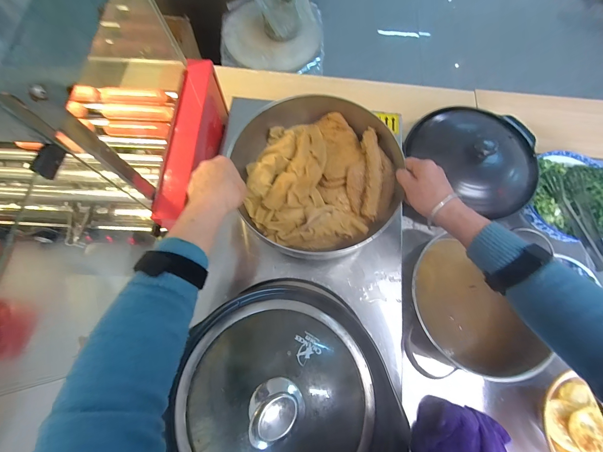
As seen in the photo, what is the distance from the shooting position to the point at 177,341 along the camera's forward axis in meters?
0.249

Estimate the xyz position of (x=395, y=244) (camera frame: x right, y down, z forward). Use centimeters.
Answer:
(17.5, 3.4, 51.1)

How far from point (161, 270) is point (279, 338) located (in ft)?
0.653

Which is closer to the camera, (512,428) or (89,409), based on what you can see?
(89,409)

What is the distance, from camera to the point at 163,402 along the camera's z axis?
22.3cm

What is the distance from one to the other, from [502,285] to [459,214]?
0.100 meters

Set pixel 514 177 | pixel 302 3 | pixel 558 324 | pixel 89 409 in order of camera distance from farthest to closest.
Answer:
pixel 302 3 > pixel 514 177 > pixel 558 324 > pixel 89 409

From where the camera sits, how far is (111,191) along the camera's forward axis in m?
0.538

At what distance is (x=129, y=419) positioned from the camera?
18.6cm

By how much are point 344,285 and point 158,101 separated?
1.608 ft

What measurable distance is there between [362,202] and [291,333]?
0.256 metres

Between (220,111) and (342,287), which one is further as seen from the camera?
(220,111)

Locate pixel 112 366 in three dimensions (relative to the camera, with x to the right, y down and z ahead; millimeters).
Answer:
(-138, 103, 200)

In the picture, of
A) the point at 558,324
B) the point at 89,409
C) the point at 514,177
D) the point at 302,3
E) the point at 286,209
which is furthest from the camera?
the point at 302,3

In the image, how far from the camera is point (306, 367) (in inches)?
13.77

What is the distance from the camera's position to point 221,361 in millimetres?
363

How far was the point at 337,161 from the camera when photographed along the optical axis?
0.514 metres

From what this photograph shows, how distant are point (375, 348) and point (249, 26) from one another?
3.958 ft

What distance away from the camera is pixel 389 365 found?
1.442ft

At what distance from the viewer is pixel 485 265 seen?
1.155ft

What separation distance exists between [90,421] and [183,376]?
0.636 feet

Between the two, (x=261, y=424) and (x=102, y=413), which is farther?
(x=261, y=424)

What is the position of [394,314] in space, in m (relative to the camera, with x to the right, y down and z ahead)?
(0.159, 0.151, 0.468)
